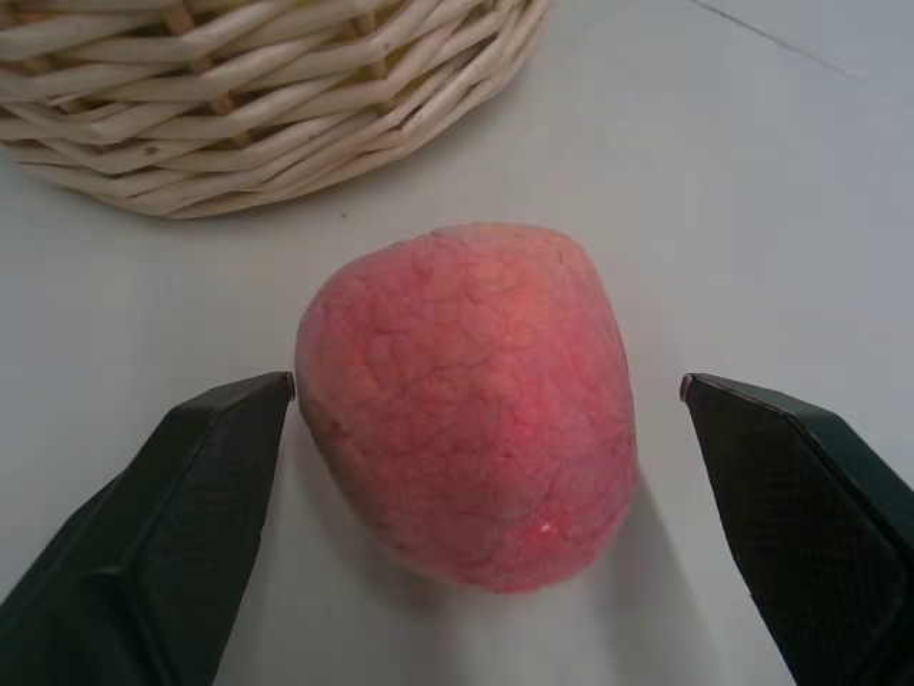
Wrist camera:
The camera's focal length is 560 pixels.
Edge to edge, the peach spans 5.0 cm.
